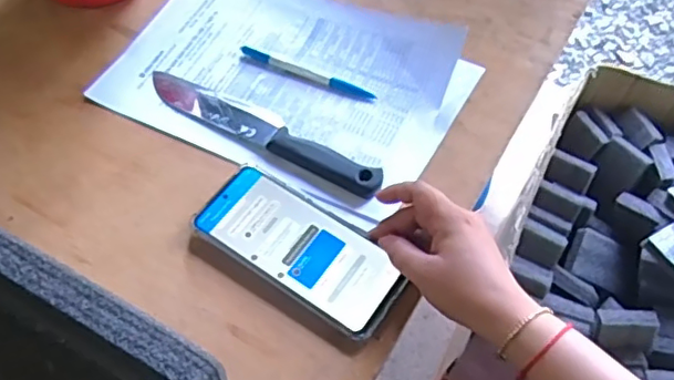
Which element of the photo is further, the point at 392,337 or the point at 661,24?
the point at 661,24

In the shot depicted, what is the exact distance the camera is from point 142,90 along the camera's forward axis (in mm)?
591

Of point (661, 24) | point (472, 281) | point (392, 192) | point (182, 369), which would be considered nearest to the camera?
point (182, 369)

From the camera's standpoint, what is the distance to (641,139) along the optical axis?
1.03 metres

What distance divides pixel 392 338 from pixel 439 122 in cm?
20.9

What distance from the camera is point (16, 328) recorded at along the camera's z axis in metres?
0.44

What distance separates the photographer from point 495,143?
1.904 ft

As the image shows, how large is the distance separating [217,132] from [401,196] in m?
0.18

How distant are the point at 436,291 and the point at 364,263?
0.07 m

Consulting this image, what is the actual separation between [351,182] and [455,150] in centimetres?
10.6

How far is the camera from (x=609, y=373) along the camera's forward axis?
1.317ft

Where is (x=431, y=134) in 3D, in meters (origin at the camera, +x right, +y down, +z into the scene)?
(0.084, -0.049, 0.578)

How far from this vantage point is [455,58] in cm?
60.1

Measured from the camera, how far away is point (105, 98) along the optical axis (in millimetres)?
581

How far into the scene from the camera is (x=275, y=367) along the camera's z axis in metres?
0.46

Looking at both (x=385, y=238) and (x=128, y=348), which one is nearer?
(x=128, y=348)

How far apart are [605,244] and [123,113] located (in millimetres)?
758

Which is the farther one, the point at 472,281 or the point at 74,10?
the point at 74,10

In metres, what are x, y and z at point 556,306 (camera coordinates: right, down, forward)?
(0.316, 0.168, 0.936)

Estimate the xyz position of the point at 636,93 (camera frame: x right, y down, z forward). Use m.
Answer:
(0.475, -0.152, 1.038)

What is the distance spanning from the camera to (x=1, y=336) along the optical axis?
0.43 m

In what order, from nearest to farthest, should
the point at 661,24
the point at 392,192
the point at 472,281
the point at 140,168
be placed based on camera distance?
the point at 472,281
the point at 392,192
the point at 140,168
the point at 661,24

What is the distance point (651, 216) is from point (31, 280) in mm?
886
